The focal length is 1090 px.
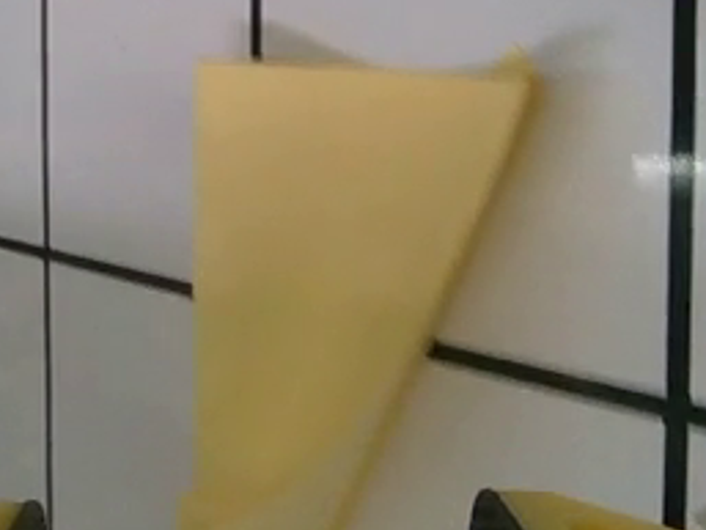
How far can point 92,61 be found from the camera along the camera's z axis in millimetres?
282

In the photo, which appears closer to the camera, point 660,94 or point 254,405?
point 660,94

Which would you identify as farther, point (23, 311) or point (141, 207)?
point (23, 311)

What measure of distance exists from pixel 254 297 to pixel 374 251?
0.039 metres

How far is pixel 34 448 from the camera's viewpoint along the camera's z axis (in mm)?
326

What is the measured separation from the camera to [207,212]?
0.244m

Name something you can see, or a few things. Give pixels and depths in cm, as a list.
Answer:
- plane [333,265]: 21.7 cm

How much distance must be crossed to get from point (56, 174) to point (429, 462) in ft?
0.497

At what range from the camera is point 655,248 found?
0.541 feet

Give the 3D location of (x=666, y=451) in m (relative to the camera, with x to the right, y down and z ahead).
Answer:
(0.045, 0.027, 0.167)

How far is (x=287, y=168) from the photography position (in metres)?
0.223

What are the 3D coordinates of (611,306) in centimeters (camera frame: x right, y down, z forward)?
(3.9, 0.6, 17.1)

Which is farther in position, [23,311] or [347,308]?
[23,311]

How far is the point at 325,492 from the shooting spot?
0.221 meters

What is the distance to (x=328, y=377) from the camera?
220mm

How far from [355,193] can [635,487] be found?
73 mm

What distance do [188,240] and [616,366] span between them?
0.379 feet

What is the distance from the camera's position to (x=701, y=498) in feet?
0.537
